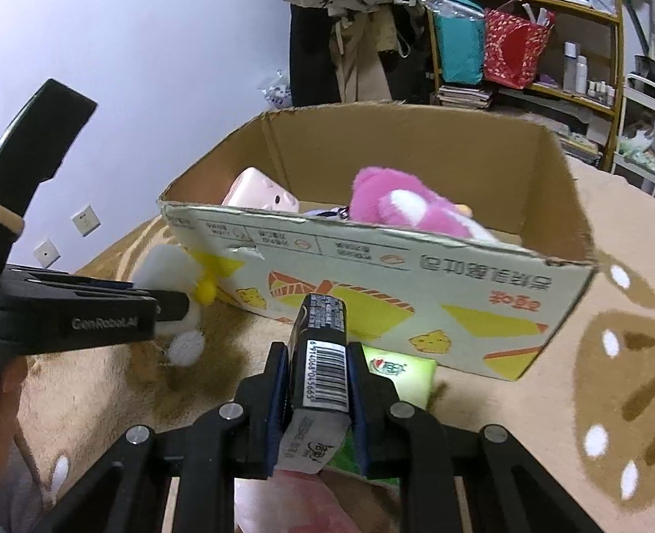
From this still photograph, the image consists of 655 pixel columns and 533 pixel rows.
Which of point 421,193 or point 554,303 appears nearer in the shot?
point 554,303

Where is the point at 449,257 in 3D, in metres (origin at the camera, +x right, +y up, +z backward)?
(0.048, 0.004, -0.116)

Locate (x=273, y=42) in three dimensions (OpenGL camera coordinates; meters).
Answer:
(-0.214, 0.936, -1.039)

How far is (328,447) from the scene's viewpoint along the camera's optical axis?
9.7 cm

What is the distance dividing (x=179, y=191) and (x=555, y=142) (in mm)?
260

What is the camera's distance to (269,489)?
0.128 meters

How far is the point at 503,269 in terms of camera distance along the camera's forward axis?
4.24 inches

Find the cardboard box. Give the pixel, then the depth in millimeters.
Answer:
(367,285), 152 millimeters

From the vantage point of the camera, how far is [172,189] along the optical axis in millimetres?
193

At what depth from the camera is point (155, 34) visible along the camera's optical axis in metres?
0.736

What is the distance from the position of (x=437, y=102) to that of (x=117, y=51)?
3.865ft

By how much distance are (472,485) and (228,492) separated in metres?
0.060

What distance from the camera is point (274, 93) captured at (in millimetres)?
1077

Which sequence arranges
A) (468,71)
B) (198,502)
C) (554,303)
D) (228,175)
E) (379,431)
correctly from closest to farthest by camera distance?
1. (198,502)
2. (379,431)
3. (554,303)
4. (228,175)
5. (468,71)

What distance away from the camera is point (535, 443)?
133mm

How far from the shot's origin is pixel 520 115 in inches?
33.80

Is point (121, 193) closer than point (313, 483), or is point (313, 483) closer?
point (313, 483)

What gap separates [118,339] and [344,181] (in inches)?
9.42
